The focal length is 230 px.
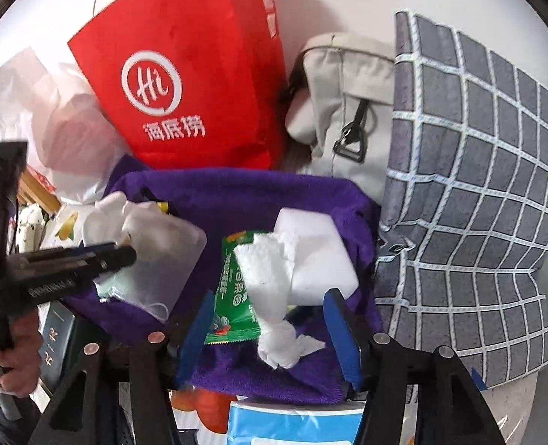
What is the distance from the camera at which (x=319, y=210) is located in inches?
9.47

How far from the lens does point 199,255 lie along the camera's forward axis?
0.23 m

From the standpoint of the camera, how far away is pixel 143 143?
0.912 feet

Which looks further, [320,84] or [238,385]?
[320,84]

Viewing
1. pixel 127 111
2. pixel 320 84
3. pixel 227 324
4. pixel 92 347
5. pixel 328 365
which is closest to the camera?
pixel 92 347

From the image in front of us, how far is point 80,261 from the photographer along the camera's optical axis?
118mm

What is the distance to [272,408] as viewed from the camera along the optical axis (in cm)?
10.9

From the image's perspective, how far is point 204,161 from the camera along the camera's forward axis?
0.28 metres

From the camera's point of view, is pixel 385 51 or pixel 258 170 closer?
pixel 385 51

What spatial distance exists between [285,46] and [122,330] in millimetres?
378

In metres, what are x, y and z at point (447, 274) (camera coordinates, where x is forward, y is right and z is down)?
(0.176, 0.170, 0.049)

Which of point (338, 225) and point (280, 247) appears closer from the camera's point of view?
point (280, 247)

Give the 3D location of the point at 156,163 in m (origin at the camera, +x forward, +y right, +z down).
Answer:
(0.308, -0.175, -0.091)

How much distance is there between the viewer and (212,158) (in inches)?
10.67

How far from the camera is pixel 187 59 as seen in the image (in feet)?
0.55

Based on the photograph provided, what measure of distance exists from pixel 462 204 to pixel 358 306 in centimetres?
12.1

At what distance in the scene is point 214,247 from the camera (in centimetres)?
24.4

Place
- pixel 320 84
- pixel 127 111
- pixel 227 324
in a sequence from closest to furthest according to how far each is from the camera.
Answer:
pixel 227 324
pixel 320 84
pixel 127 111

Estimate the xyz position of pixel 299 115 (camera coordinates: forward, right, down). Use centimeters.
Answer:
(23.3, 2.8, -11.7)

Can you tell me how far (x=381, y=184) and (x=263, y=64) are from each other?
169mm

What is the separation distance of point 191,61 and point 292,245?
0.615ft

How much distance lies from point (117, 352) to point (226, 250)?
0.17m

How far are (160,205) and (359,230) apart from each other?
8.42 inches
